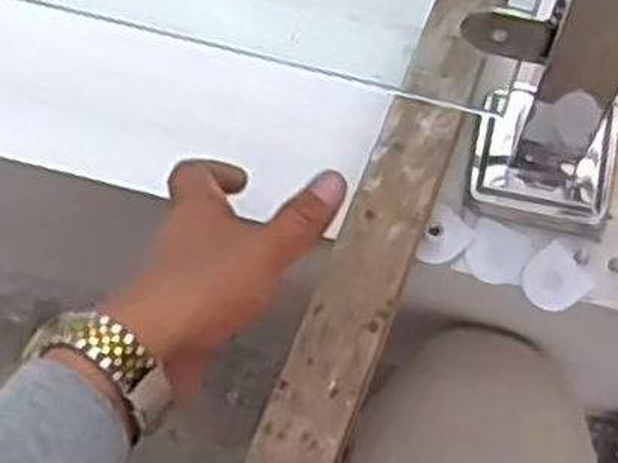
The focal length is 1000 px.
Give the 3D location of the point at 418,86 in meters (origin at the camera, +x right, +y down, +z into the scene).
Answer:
(0.063, -0.083, 0.564)

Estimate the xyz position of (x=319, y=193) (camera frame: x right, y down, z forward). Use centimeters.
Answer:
(0.5, -1.9, 48.7)

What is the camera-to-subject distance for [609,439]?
78.7cm

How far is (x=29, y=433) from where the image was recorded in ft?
1.230

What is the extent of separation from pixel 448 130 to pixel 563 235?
0.099 m

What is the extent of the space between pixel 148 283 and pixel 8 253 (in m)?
0.487

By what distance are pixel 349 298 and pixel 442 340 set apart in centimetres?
16.7

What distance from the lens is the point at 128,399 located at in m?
0.407

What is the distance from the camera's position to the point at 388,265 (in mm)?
528

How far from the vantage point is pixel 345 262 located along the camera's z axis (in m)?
0.528

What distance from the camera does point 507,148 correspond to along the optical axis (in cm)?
58.2

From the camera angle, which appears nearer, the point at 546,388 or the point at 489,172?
the point at 489,172

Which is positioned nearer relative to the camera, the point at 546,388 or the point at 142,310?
the point at 142,310

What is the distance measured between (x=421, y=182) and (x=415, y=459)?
0.552 feet

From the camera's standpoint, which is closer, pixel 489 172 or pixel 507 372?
pixel 489 172

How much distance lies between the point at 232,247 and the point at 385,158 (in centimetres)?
13.3

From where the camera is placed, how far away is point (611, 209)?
591 millimetres

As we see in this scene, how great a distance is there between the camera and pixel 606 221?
1.922ft

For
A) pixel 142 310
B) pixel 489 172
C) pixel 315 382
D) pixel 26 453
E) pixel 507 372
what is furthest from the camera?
pixel 507 372

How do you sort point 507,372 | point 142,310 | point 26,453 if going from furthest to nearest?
point 507,372
point 142,310
point 26,453

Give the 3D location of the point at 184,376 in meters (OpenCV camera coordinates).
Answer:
(-0.053, 0.063, 0.443)

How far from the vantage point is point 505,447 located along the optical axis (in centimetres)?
58.7

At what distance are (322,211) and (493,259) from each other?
0.145m
